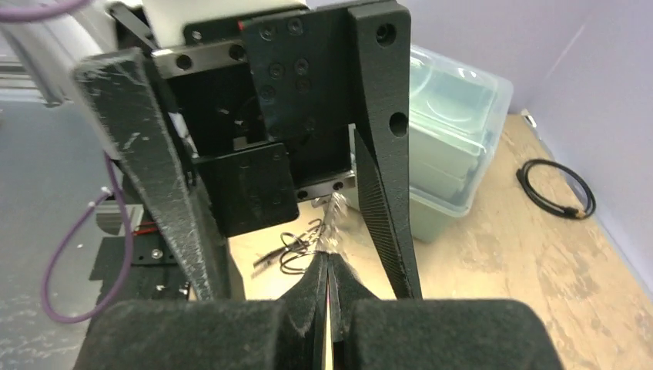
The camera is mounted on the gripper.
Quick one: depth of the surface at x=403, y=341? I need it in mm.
31 mm

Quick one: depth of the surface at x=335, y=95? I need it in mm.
142 mm

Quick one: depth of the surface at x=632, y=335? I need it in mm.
488 mm

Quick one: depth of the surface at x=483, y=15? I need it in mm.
646 mm

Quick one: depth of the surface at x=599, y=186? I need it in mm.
649 mm

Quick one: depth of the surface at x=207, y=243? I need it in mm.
122 mm

